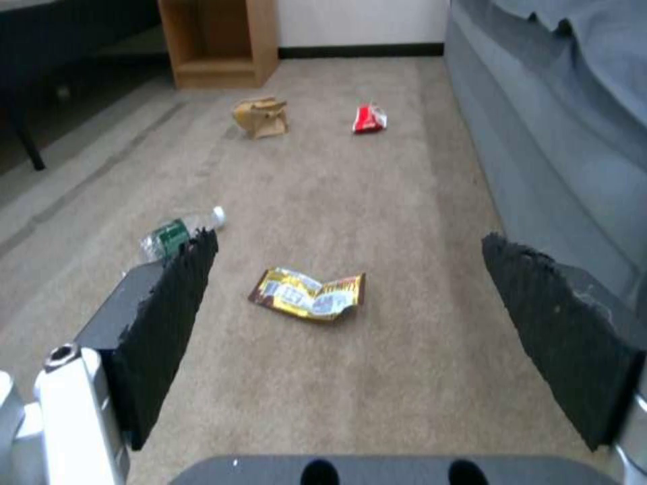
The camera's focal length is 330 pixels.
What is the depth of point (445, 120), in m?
1.097
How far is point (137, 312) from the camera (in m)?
0.078
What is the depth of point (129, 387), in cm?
7.1
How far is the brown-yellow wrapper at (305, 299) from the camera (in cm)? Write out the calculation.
Real span: about 7.3 cm
Edges: (304, 318), (307, 276)
Span in the image = sqrt((307 - 304)^2 + (318 - 276)^2) = 42 px
Distance from the camera = focal length * real span / span in the image = 330 * 7.3 / 42 = 57.4 cm
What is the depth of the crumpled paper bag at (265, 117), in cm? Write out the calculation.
Real span: about 16.5 cm
Edges: (236, 122), (286, 114)
Span in the image = sqrt((286 - 236)^2 + (122 - 114)^2) = 51 px
Distance from the camera = focal length * real span / span in the image = 330 * 16.5 / 51 = 106.8 cm
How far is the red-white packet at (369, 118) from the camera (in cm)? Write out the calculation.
Real span: about 10.5 cm
Edges: (355, 118), (387, 118)
Span in the image = 387 - 355 = 32 px
Distance from the camera = focal length * real span / span in the image = 330 * 10.5 / 32 = 108.3 cm
